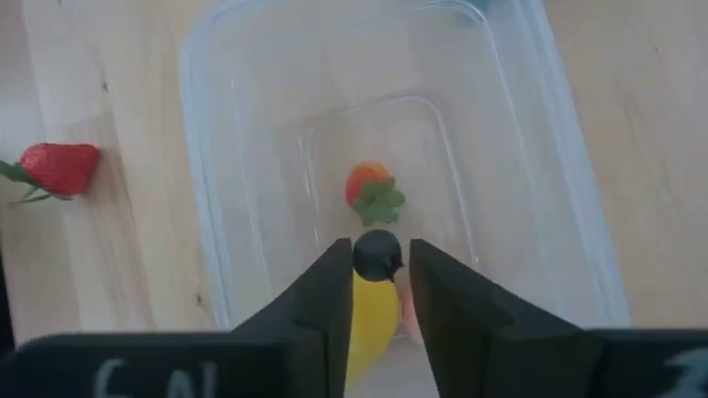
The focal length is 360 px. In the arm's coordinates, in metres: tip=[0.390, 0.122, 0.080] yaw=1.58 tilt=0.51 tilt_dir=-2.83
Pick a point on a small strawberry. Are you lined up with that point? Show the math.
Small strawberry: pixel (371, 189)
Going straight down, the gripper lands at: (387, 257)
Error right in the image: about -0.014 m
Error up in the image: about 0.032 m
Image right, in the arm's axes = (cos(yaw), sin(yaw)) = (cos(1.58), sin(1.58)) = (-0.009, 1.000)
Image up, in the arm's axes = (-sin(yaw), cos(yaw)) = (-1.000, -0.009)
Move = error right * image right + error up * image up = -0.014 * (-0.009, 1.000) + 0.032 * (-1.000, -0.009) = (-0.032, -0.014) m
New position = tip + move = (0.390, 0.122) + (-0.032, -0.014) = (0.358, 0.108) m
Length of the move = sqrt((-0.032)^2 + (-0.014)^2) = 0.035 m
Lined up (within 0.02 m)? 0.035 >= 0.02, so no
